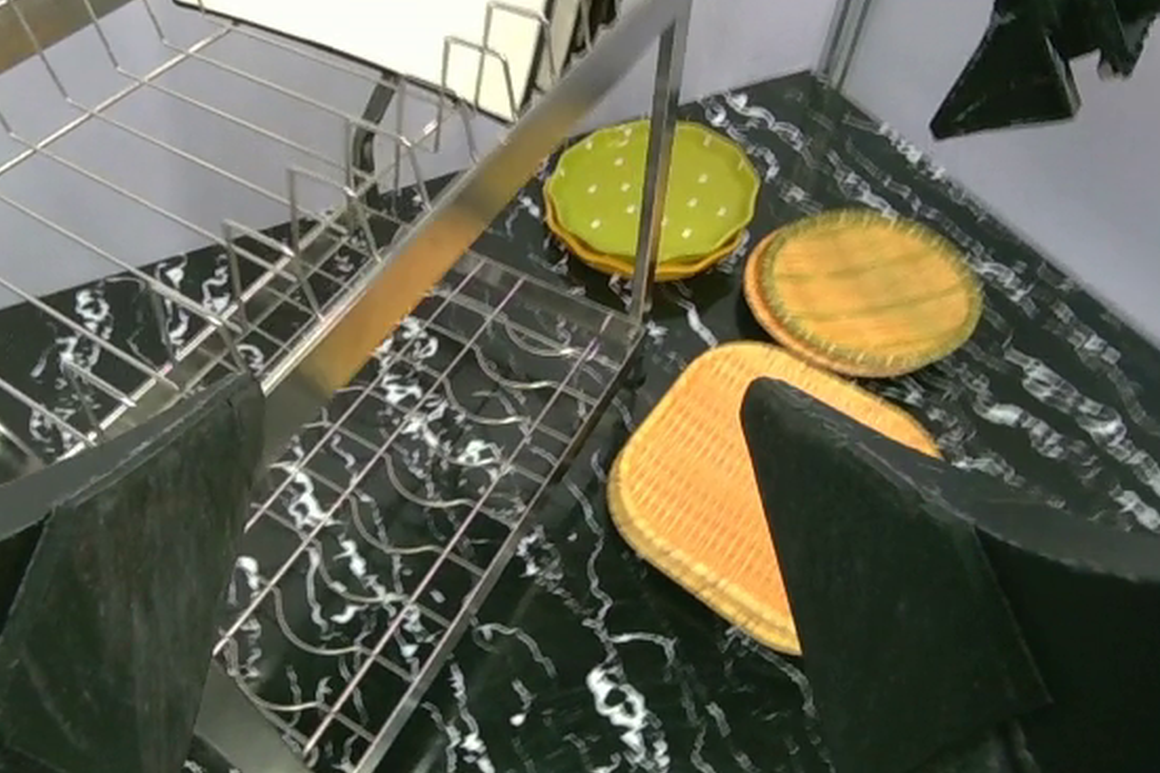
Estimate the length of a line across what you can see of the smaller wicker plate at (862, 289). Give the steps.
Real span ≈ 18.9 cm
Edge pixels: (749, 265), (975, 322)
Span in the image = √((975 - 749)² + (322 - 265)²) = 233 px
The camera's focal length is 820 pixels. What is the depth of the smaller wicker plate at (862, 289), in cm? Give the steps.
Depth = focal length × real span / span in the image = 820 × 18.9 / 233 = 66.5 cm
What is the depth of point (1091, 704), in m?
0.062
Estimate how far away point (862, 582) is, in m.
0.101
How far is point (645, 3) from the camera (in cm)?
37.1
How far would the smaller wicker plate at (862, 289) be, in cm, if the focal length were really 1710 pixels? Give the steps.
Depth = focal length × real span / span in the image = 1710 × 18.9 / 233 = 138.7 cm
